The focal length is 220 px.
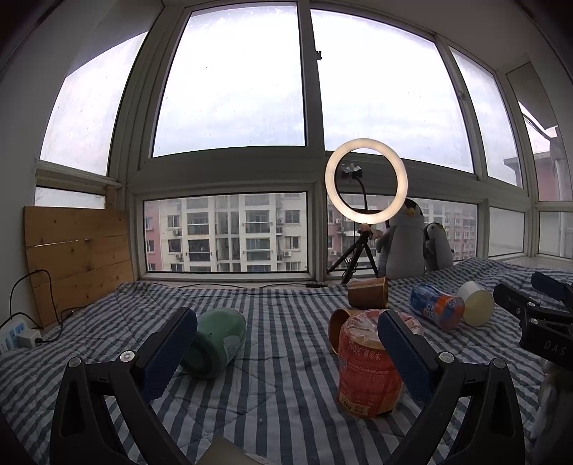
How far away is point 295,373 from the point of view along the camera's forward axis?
0.249 metres

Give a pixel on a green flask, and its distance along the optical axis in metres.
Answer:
[214, 343], 0.227 metres

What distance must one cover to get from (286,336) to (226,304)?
0.200 m

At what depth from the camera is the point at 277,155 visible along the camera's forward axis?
2.256ft

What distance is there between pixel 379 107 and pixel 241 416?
1.030 meters

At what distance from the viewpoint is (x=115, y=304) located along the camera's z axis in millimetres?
415

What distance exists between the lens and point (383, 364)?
0.489 feet

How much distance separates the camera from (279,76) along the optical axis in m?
0.680

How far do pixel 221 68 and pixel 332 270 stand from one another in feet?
3.028

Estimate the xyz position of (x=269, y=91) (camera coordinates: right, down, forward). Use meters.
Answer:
(-0.066, -0.578, 0.685)

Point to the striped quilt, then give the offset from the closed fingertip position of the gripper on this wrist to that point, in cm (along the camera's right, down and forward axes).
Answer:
(279, 386), offset (-0.9, 13.5, 9.3)

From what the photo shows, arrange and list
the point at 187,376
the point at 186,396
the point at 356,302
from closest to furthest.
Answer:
the point at 186,396
the point at 187,376
the point at 356,302

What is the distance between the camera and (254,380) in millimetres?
234

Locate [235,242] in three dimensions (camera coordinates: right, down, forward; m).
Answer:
(-0.183, -0.006, 0.771)

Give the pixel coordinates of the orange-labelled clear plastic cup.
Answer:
(365, 372)

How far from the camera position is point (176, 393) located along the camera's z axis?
18.8 centimetres

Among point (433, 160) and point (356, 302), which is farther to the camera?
point (433, 160)

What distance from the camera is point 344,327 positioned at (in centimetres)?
19.3

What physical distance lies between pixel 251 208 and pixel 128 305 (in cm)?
51.0

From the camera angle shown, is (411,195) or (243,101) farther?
(411,195)
